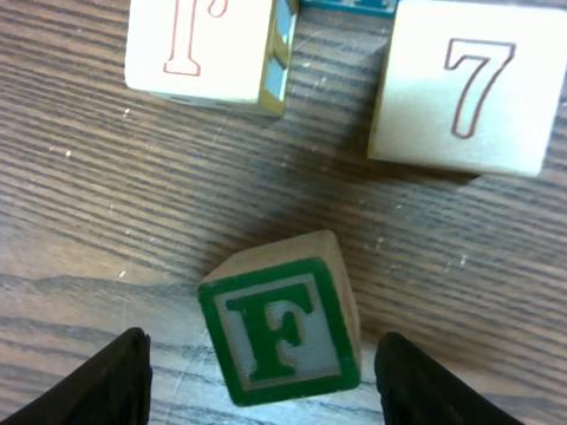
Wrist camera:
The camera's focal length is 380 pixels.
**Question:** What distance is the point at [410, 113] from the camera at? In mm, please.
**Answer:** 72

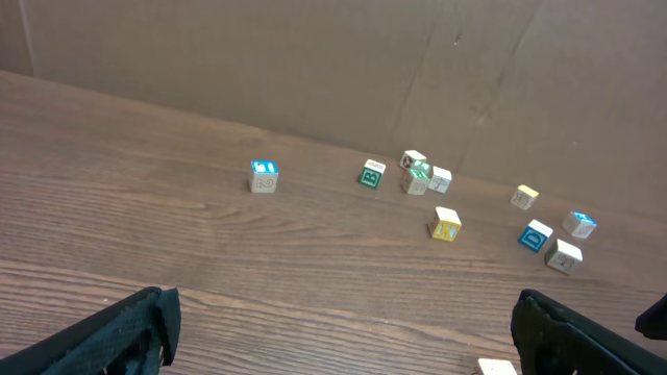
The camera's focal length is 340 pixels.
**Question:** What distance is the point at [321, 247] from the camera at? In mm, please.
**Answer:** 371

